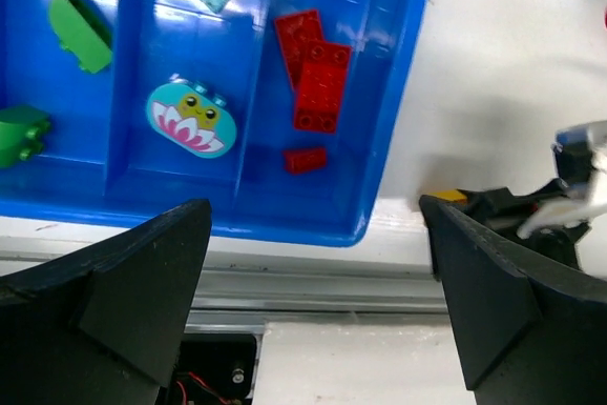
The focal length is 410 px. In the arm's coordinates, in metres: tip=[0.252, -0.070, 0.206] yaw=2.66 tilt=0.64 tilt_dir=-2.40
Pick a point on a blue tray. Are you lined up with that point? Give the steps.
Blue tray: pixel (106, 170)
Spot straight below the gripper: (270, 120)
Offset right in the picture ≈ -0.109 m
Offset up in the picture ≈ -0.019 m
Picture right, in the arm's axes = (cos(yaw), sin(yaw)) = (cos(2.66), sin(2.66)) = (-0.886, 0.463)
Picture up, in the arm's axes = (-sin(yaw), cos(yaw)) = (-0.463, -0.886)
Move = offset right × picture right + offset up × picture up = -0.109 × (-0.886, 0.463) + (-0.019) × (-0.463, -0.886) = (0.105, -0.034) m
Goal = tip + move = (0.252, -0.070) + (0.105, -0.034) = (0.357, -0.104) m
Distance to move = √(0.105² + (-0.034)²) = 0.110 m
Lined up (within 0.02 m)? 0.110 ≥ 0.02, so no
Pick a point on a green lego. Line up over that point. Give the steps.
Green lego: pixel (24, 123)
Spot straight below the gripper: (270, 120)
Offset right in the picture ≈ -0.160 m
Offset up in the picture ≈ 0.010 m
Picture right, in the arm's axes = (cos(yaw), sin(yaw)) = (cos(2.66), sin(2.66)) = (-0.886, 0.463)
Picture up, in the arm's axes = (-sin(yaw), cos(yaw)) = (-0.463, -0.886)
Move = offset right × picture right + offset up × picture up = -0.160 × (-0.886, 0.463) + 0.010 × (-0.463, -0.886) = (0.137, -0.083) m
Goal = tip + move = (0.252, -0.070) + (0.137, -0.083) = (0.389, -0.153) m
Distance to move = √(0.137² + (-0.083)²) = 0.160 m
Lined up before moving (within 0.02 m)? 0.160 ≥ 0.02, so no
